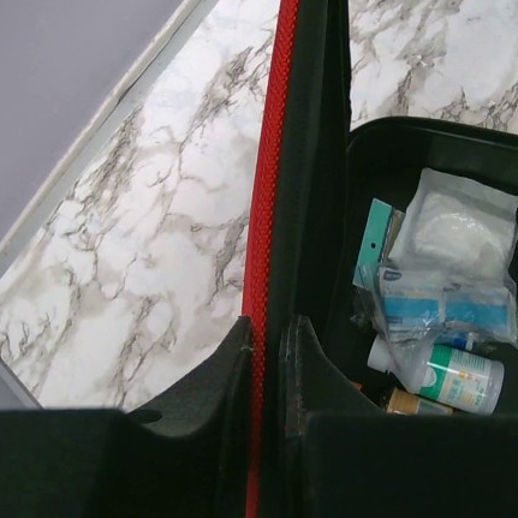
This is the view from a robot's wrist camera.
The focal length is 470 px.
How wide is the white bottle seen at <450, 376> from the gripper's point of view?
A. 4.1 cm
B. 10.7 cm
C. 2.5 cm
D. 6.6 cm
A
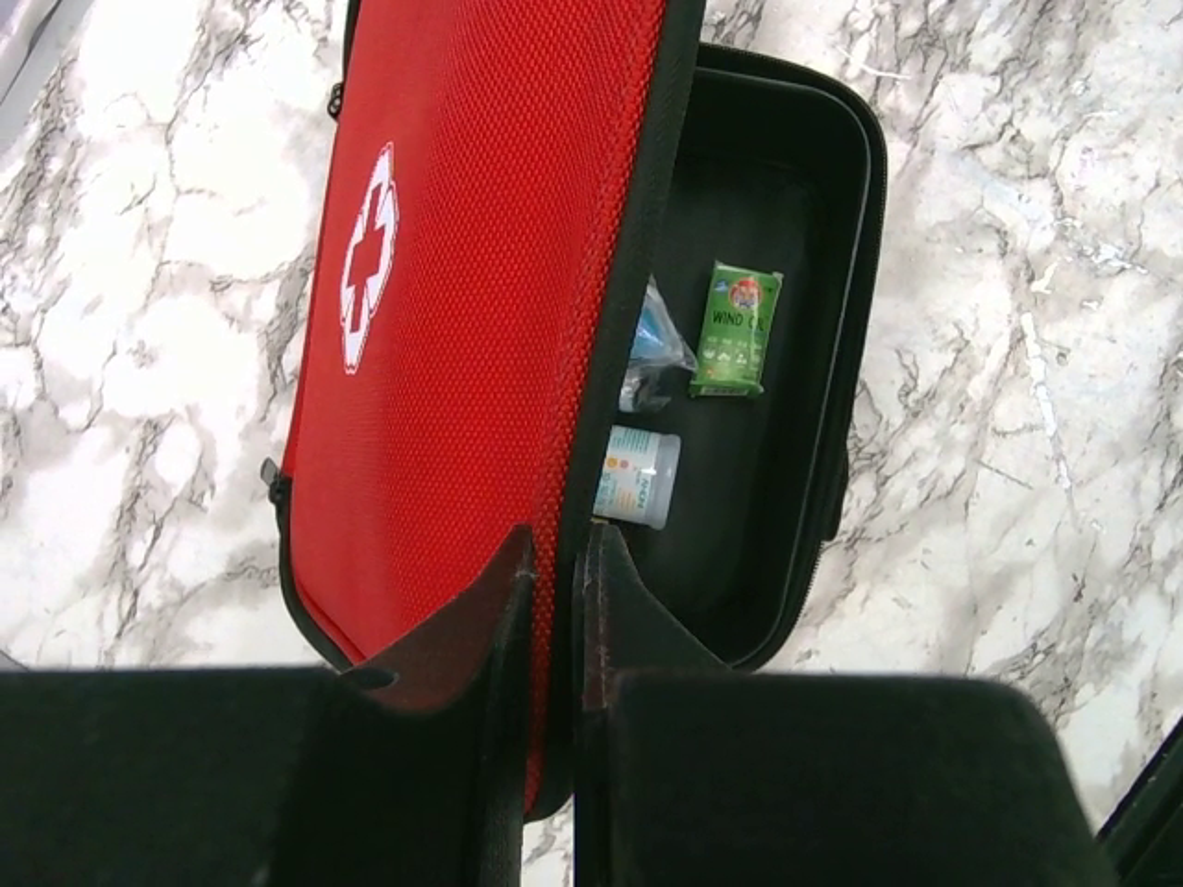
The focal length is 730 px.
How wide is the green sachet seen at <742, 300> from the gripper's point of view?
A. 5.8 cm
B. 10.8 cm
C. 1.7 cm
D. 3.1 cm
D
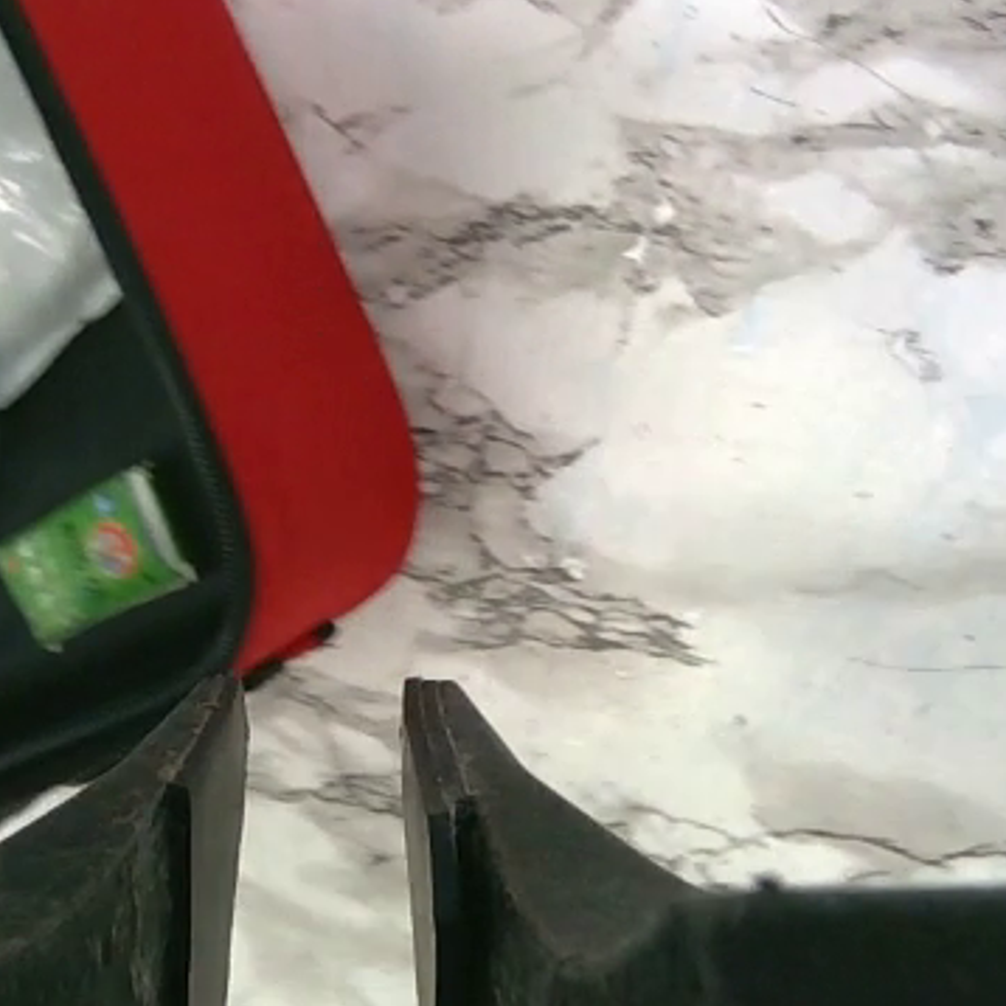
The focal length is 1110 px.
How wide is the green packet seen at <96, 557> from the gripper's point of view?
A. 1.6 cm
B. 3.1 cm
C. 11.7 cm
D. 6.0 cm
B
